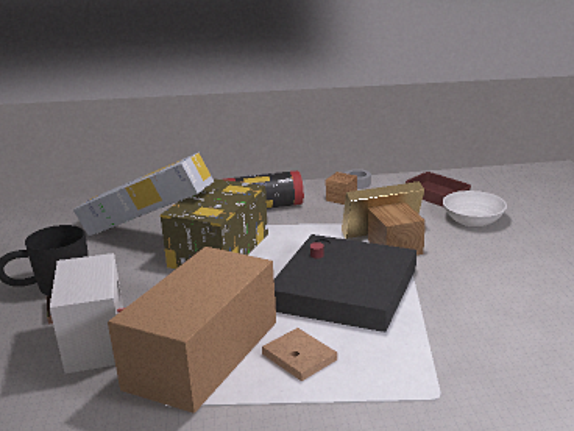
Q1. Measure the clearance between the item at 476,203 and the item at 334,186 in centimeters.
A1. 16

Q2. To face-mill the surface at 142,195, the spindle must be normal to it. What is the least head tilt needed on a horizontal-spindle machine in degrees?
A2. 0

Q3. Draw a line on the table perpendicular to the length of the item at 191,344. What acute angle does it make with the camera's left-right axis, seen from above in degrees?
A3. 28

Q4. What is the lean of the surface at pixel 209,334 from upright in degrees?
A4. 0

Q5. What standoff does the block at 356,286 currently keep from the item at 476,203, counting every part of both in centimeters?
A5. 14

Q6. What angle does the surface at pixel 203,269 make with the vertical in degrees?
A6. 90

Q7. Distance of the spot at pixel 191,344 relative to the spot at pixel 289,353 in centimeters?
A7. 13

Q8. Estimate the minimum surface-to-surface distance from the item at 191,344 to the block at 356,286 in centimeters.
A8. 2

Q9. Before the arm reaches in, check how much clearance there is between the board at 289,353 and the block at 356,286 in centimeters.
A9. 4

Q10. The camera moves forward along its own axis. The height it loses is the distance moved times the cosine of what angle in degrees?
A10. 65

